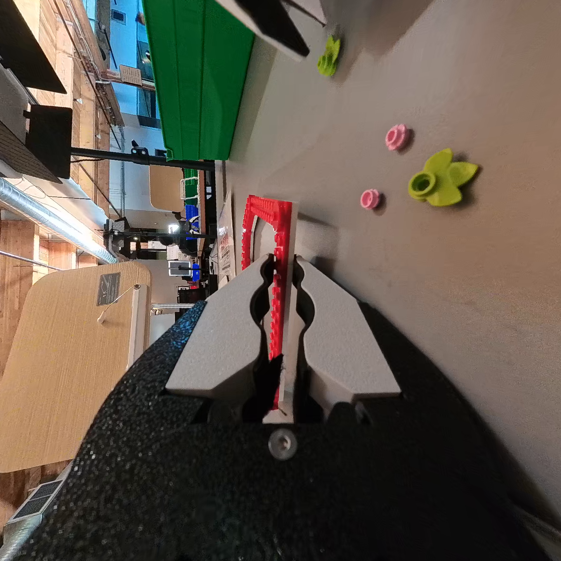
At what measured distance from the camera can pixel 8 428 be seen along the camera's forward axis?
0.38 meters

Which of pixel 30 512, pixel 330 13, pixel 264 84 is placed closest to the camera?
pixel 330 13

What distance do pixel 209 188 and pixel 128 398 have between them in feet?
6.86

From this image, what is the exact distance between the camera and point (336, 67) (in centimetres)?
11.6

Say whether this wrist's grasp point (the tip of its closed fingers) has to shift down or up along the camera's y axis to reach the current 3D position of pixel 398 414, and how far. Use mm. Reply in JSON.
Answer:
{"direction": "down", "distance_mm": 49}

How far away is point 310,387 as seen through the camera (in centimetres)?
7.3

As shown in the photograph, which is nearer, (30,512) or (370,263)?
(370,263)

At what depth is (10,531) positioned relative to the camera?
268.6 centimetres

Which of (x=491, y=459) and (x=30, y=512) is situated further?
(x=30, y=512)

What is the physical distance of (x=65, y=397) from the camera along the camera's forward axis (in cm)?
39.5

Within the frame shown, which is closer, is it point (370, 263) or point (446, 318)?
point (446, 318)

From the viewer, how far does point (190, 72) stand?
0.27 meters

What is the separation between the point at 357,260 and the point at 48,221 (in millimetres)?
4595

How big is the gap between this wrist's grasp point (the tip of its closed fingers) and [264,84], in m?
0.18

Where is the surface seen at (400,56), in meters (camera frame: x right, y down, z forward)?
(0.042, -0.078, 0.082)

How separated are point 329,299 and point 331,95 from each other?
0.10 m

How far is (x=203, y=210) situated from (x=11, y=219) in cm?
395.4

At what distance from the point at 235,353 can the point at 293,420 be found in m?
0.12

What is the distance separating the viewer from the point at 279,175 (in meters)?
0.19

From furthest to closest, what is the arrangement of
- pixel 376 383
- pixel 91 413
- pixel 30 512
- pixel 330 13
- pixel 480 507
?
pixel 30 512
pixel 91 413
pixel 330 13
pixel 376 383
pixel 480 507

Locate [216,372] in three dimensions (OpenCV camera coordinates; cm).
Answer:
(-1.8, 2.7, 6.8)

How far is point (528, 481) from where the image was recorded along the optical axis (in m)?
0.05

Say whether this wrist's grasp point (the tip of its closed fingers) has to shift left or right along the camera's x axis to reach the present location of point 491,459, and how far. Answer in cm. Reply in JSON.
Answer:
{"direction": "right", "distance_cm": 5.3}

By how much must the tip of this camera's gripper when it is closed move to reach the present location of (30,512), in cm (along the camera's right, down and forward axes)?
(-297.6, 277.9, 264.7)

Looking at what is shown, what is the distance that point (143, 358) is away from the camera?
0.235 ft

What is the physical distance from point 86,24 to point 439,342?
8056 millimetres

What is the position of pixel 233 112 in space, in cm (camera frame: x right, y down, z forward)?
(-6.6, -23.7, 33.2)
